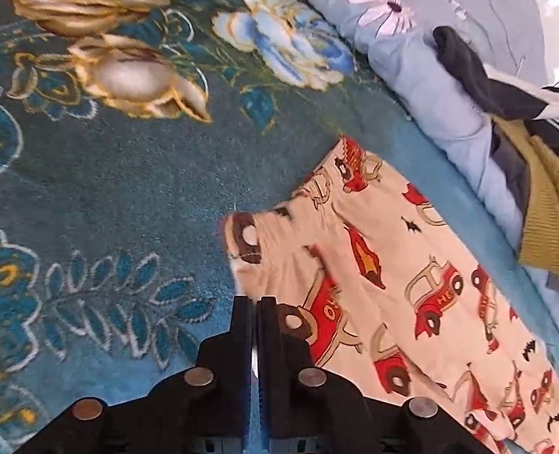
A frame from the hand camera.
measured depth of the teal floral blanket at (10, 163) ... 17 cm.
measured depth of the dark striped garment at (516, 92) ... 45 cm.
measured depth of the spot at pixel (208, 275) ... 21 cm.
